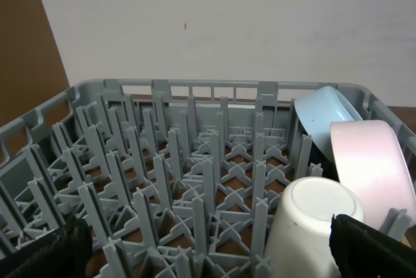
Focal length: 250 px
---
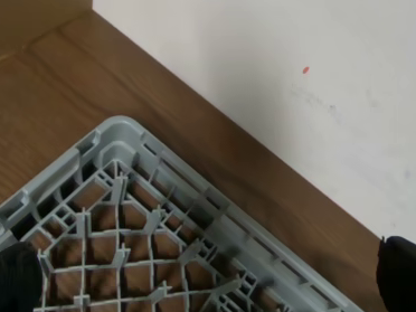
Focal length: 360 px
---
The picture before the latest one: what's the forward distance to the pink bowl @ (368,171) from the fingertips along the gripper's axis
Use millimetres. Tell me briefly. Roughly 103 millimetres ahead of the tips.
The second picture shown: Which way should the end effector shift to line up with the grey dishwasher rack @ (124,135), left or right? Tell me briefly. Left!
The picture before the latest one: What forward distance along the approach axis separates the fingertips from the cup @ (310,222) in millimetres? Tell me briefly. 56 millimetres more.
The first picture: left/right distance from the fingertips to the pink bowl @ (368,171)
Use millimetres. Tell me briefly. Just about 133 millimetres right.
